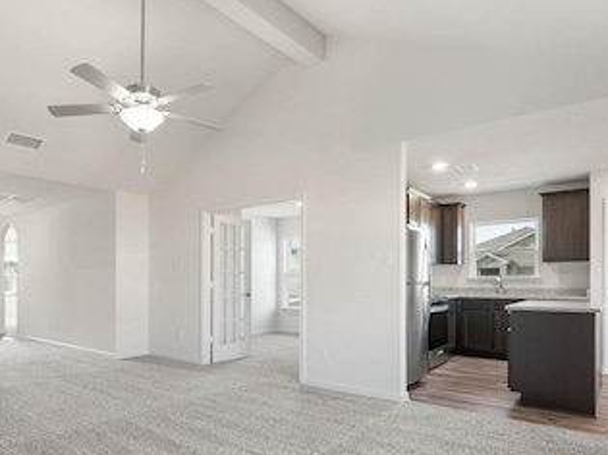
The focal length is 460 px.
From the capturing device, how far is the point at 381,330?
14.5ft

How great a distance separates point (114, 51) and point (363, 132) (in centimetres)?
245

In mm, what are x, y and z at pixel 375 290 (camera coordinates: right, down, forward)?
(652, 649, 4522)

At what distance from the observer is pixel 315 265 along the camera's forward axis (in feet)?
16.1

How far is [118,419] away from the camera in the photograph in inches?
135

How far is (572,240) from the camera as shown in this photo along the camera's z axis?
6546mm

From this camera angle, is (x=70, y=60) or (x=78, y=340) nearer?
(x=70, y=60)

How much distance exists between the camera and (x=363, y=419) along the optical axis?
370 centimetres

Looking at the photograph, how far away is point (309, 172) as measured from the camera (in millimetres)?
5083

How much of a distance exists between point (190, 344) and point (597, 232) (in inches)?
211

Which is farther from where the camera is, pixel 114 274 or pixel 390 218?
pixel 114 274

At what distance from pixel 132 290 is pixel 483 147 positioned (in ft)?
16.0

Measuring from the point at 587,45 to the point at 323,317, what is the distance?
9.91 ft

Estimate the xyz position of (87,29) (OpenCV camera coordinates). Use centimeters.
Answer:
(-187, -165, 389)

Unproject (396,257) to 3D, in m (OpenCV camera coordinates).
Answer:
(0.82, 0.32, 4.42)

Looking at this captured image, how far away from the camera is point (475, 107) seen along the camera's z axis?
4152 mm

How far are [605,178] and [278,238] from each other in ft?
18.7

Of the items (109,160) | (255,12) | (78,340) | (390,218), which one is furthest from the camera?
(78,340)

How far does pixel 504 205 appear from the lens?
7376 mm

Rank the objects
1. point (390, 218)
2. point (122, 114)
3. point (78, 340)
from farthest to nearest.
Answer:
point (78, 340) > point (390, 218) > point (122, 114)

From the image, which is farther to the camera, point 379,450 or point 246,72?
point 246,72

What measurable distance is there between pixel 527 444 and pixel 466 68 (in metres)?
2.97

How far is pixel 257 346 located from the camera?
7595 mm
